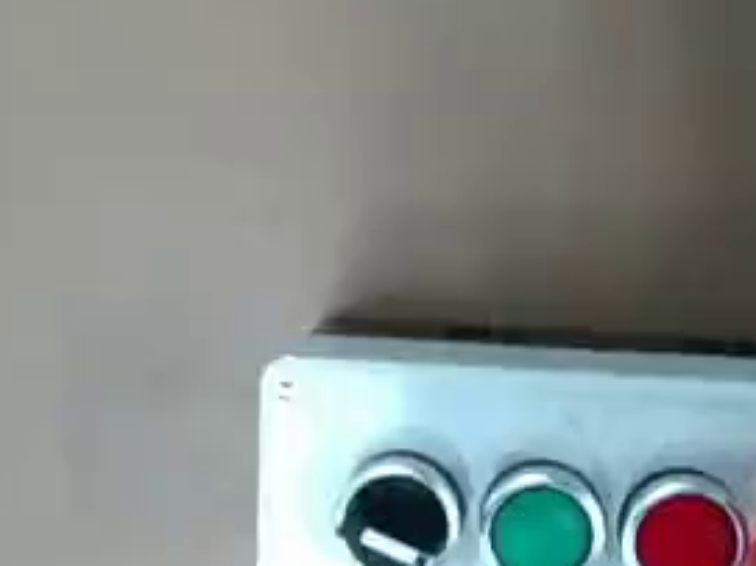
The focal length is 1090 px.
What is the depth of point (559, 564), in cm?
25.0
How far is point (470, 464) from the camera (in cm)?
25.7
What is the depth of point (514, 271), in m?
0.318
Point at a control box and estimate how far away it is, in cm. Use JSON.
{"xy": [673, 508], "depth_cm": 24.8}
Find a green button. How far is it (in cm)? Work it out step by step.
Location: (542, 536)
Edges: (495, 552), (588, 521)
Size in pixels = sqrt((588 - 495)**2 + (552 - 521)**2) = 98 px
Physical size ~ 2.3 cm
Depth = focal length * physical size / size in pixels = 1090 * 2.3 / 98 = 25.6 cm
